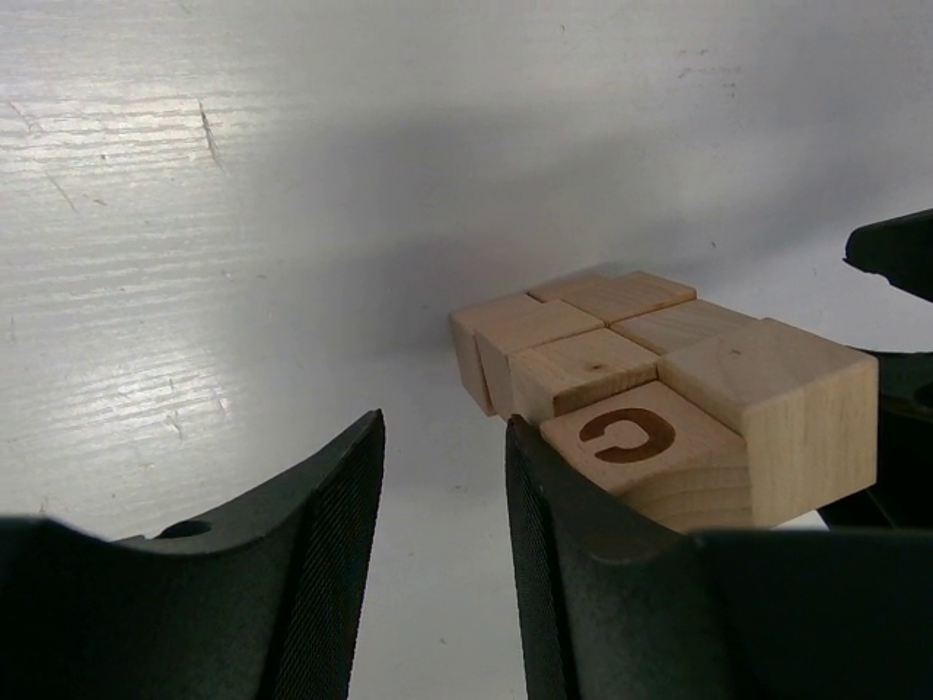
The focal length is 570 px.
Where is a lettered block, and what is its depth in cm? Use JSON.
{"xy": [643, 444], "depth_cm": 10.8}
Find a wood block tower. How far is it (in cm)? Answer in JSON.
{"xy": [715, 416], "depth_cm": 10.9}
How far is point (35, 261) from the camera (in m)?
0.17
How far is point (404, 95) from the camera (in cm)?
18.0
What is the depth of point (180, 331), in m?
0.18
